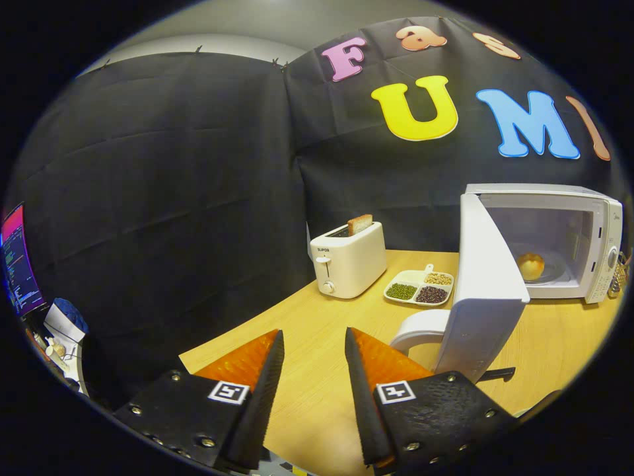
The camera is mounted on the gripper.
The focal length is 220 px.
Prompt: Give me the difference in range between the point at <215, 104> and the point at <340, 293>, the first being farther. Measure in inches.
Response: 6.1 in

Prompt: Of the point at <319, 188> and the point at <148, 299>, which one is farther from the camera?
Response: the point at <319, 188>

Prompt: Point to a cream toaster, then give the depth in inches.
Response: <349, 259>, 17.5 in

